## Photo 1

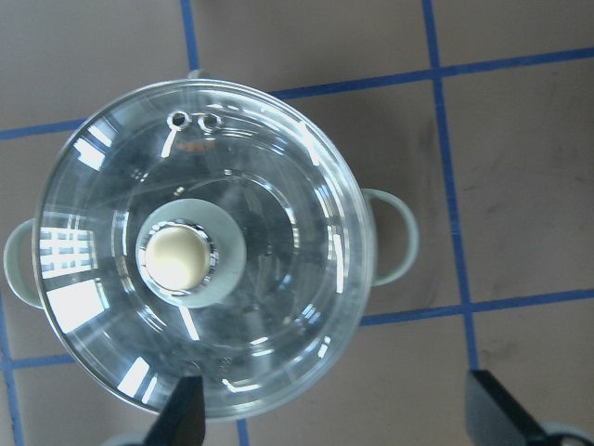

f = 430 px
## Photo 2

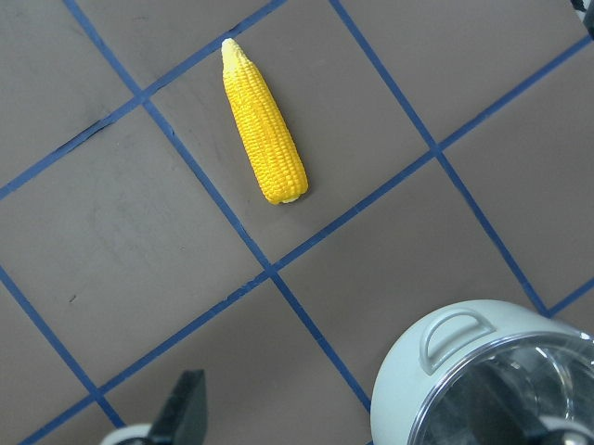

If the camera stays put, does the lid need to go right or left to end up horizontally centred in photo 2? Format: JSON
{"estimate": "left"}
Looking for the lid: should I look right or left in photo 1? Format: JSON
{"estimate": "left"}
